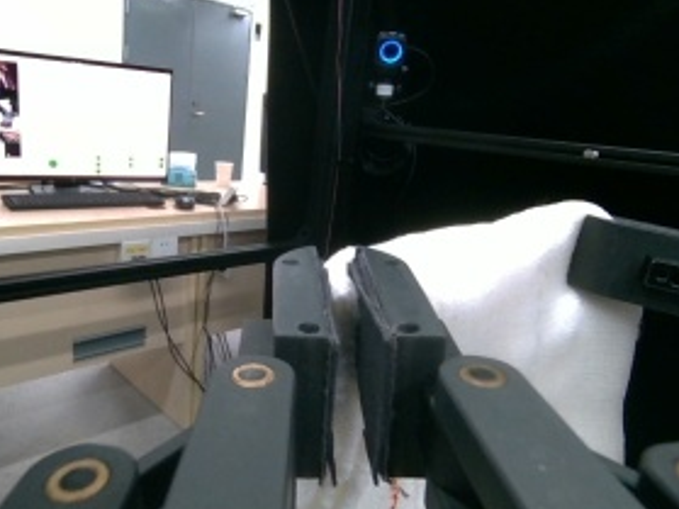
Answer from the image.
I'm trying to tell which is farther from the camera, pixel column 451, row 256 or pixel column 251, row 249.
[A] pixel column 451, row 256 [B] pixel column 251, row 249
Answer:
[B]
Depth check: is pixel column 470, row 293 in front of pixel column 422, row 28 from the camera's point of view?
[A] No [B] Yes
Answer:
[B]
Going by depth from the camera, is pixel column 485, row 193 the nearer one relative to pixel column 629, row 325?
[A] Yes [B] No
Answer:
[B]
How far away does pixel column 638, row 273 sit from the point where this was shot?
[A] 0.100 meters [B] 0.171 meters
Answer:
[B]
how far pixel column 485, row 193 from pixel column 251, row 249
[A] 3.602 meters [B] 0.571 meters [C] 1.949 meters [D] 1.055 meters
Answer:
[B]
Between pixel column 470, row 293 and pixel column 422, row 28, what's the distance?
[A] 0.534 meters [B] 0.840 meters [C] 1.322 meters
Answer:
[C]
